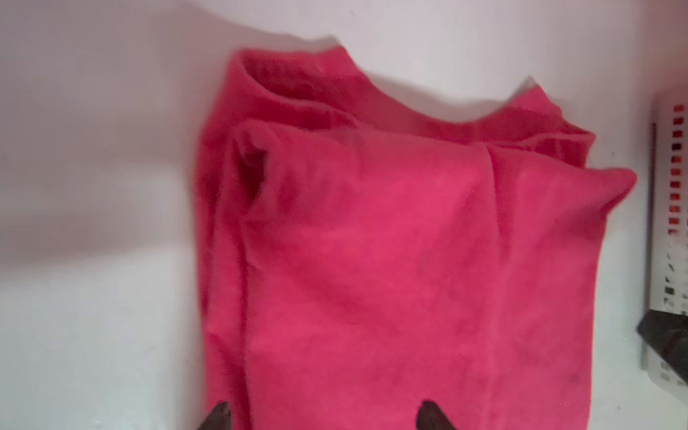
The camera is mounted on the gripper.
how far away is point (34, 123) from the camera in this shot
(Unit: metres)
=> It's about 0.105 m away.
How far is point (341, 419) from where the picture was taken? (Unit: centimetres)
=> Depth: 14.7 cm.
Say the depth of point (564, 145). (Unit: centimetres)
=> It's 23.8 cm away.
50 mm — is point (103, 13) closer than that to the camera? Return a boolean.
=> False
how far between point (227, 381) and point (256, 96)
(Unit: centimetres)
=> Roughly 10.3 cm.
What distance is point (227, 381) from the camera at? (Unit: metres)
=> 0.137 m, roughly.
